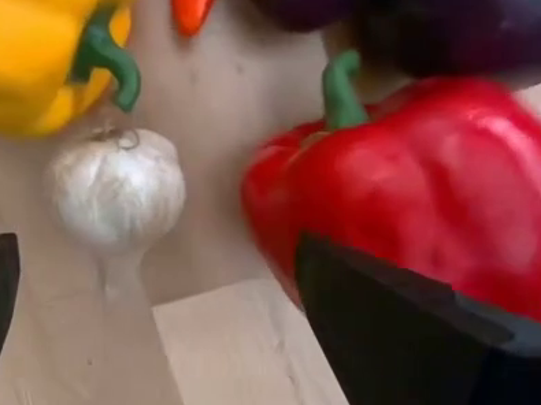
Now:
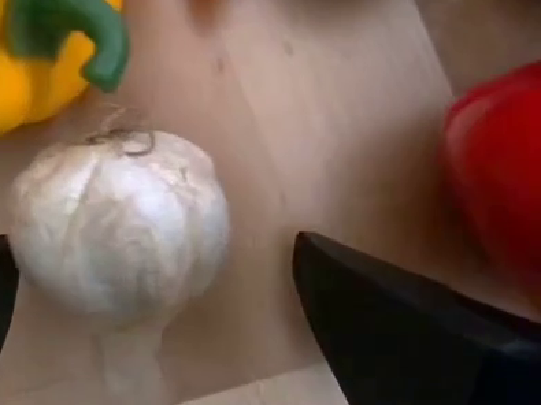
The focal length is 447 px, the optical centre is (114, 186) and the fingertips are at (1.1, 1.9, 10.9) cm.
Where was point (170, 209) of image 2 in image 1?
[149, 182]
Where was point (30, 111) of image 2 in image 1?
[70, 119]
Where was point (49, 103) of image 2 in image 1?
[80, 111]
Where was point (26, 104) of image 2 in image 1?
[69, 115]
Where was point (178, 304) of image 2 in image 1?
[154, 238]
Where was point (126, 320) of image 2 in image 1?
[121, 249]
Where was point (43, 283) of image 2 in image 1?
[72, 228]
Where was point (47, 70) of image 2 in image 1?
[81, 90]
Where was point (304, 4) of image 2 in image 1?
[252, 38]
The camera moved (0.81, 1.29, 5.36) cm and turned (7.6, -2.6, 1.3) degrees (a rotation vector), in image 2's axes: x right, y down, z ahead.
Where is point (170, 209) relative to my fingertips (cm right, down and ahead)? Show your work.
Same point in image 1: (149, 182)
Lens distortion: small
Without the rotation = (149, 182) rotated by (-7.6, 2.6, -1.3) degrees = (170, 241)
Parallax in y = 241 - 209 = 32 px
Pixels from centre = 241 - 186 = 55 px
Depth = (focal length * move down - pixels from centre * move ahead) / parallax = (447 * 1.29 - 55 * 5.36) / 32 = (576.63 - 294.8) / 32 = 281.83 / 32 = 8.8 cm
Right of the camera = (x - centre x) * depth / focal length = (170 - 114) * 8.8 / 447 = 1.1 cm
Down from the camera = (y - centre y) * depth / focal length = (209 - 186) * 8.8 / 447 = 0.5 cm
Offset = (right, down, depth) - fingertips = (1.1, 0.5, 8.8) - (1.1, 1.9, 10.9) = (0.0, -1.4, -2.1) cm
Would closing now pinch that exact spot? no
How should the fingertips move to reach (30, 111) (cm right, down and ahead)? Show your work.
Same point in image 1: (70, 119)
Lens distortion: small
Without the rotation = (70, 119) rotated by (-7.6, 2.6, -1.3) degrees = (90, 180)
Parallax in y = 180 - 111 = 69 px
Pixels from centre = 180 - 186 = -6 px
Depth = (focal length * move down - pixels from centre * move ahead) / parallax = (447 * 1.29 - (-6) * 5.36) / 69 = (576.63 - (-32.16)) / 69 = 608.79 / 69 = 8.8 cm
Right of the camera = (x - centre x) * depth / focal length = (30 - 114) * 8.8 / 447 = -1.7 cm
Down from the camera = (y - centre y) * depth / focal length = (111 - 186) * 8.8 / 447 = -1.5 cm
Offset = (right, down, depth) - fingertips = (-1.7, -1.5, 8.8) - (1.1, 1.9, 10.9) = (-2.8, -3.4, -2.1) cm
Would closing now pinch that exact spot? no
